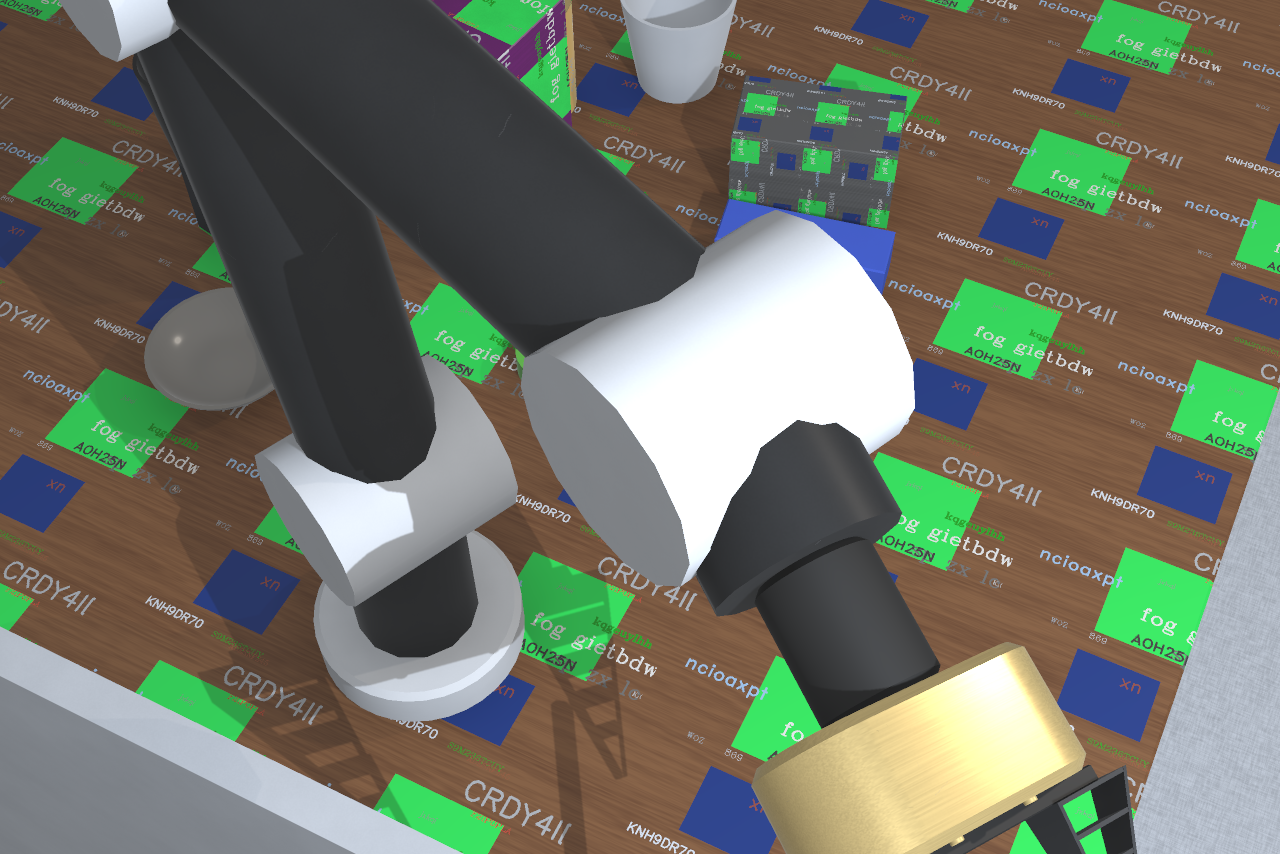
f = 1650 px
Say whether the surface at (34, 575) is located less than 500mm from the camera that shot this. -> no
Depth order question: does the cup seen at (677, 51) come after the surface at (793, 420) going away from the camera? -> yes
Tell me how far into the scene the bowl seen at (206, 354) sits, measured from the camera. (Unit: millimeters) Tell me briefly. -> The depth of the bowl seen at (206, 354) is 1162mm.
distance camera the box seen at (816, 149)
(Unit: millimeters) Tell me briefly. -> The box seen at (816, 149) is at a depth of 1179mm.
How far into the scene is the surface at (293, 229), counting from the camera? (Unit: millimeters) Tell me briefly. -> In this image, the depth of the surface at (293, 229) is roughly 734mm.
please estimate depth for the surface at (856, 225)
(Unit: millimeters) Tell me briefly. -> From the viewpoint of this photo, the surface at (856, 225) is 1182mm away.
